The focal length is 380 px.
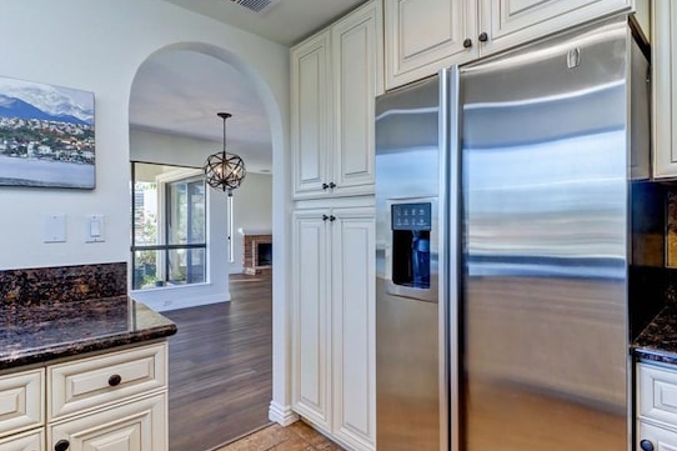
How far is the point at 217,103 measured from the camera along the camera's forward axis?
13.4ft

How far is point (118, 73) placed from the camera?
1845mm

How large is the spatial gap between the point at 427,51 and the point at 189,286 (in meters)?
5.14

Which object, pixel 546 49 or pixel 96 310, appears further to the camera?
pixel 96 310

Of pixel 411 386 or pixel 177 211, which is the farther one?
pixel 177 211

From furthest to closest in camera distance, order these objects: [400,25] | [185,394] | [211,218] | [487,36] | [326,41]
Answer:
[211,218], [185,394], [326,41], [400,25], [487,36]

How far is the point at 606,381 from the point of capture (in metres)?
1.05

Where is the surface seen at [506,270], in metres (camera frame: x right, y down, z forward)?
(0.57, 0.15, 1.26)

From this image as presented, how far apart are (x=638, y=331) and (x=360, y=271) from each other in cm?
115

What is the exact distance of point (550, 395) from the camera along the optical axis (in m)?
1.16

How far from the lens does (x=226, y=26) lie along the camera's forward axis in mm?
2199

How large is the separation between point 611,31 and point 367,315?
1.45 metres

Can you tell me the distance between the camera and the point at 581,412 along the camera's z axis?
3.60 ft

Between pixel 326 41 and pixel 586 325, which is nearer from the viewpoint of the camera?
pixel 586 325

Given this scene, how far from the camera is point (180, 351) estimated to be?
3.71m

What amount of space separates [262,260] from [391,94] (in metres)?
8.96

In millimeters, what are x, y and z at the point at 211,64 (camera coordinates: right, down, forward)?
(-996, -1274, 3118)

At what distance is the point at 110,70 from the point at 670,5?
7.32ft

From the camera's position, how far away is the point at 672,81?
1247 mm

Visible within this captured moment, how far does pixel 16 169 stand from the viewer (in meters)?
1.61

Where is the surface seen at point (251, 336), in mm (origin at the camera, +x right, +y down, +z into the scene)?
(-933, 1209, 4212)

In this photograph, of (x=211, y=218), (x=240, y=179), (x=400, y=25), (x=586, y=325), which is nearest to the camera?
(x=586, y=325)

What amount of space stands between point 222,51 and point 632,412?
2.42 metres
